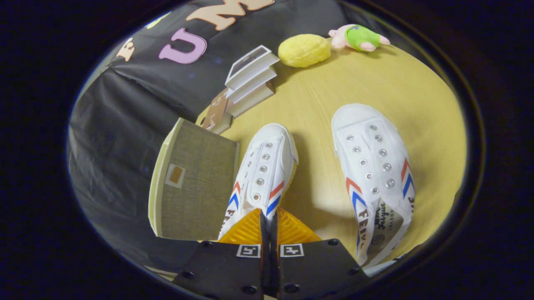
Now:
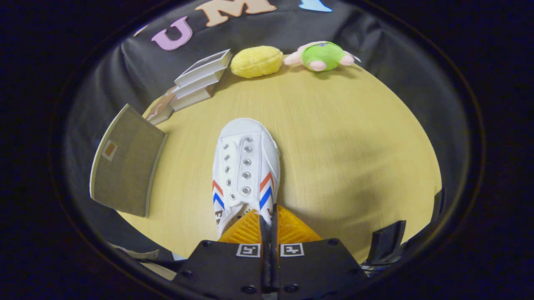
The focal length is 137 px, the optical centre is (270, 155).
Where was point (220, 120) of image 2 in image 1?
[305, 113]
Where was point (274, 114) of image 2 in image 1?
[362, 97]
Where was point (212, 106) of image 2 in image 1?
[281, 102]
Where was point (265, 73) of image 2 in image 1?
[321, 59]
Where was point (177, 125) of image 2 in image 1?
[245, 131]
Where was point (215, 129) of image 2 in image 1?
[304, 124]
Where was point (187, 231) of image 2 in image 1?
hidden
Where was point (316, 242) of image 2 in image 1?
on the gripper
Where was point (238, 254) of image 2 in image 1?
on the gripper
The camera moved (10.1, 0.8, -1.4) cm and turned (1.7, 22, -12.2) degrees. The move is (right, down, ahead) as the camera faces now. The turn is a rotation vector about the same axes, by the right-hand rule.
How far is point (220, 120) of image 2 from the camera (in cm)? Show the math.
Match in image 1: (305, 113)
Lens distortion: too large to triangulate
Depth by eye ≈ 29.1 cm
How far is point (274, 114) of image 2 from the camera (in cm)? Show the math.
Match in image 1: (362, 97)
Lens distortion: too large to triangulate
Depth by eye ≈ 26.3 cm
